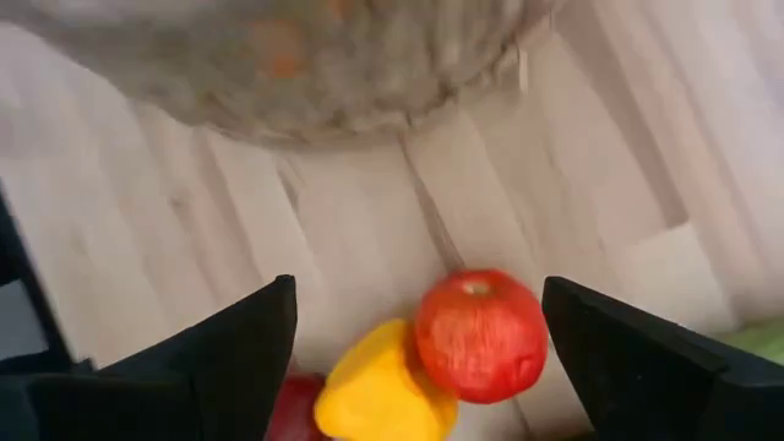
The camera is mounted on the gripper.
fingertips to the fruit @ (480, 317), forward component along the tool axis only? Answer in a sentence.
The fingertips would come level with the fruit @ (480, 317) after a forward move of 3.0 in.
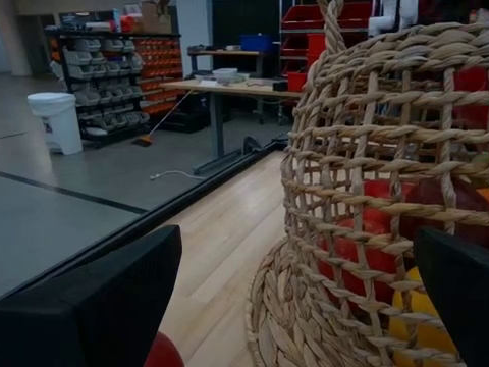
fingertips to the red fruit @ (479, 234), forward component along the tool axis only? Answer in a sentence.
The fingertips would come level with the red fruit @ (479, 234) after a forward move of 2.3 in.
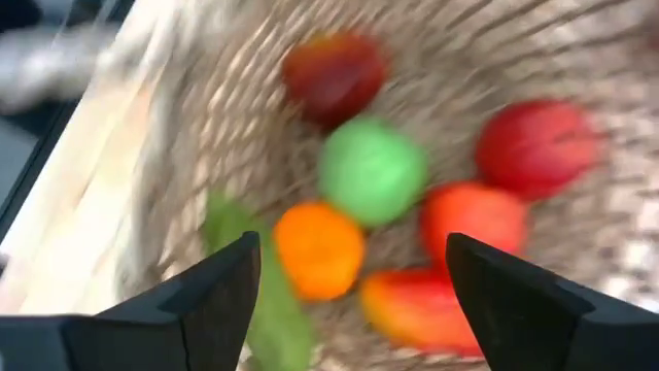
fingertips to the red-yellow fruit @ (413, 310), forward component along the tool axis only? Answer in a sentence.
The fingertips would come level with the red-yellow fruit @ (413, 310) after a forward move of 3.8 in.
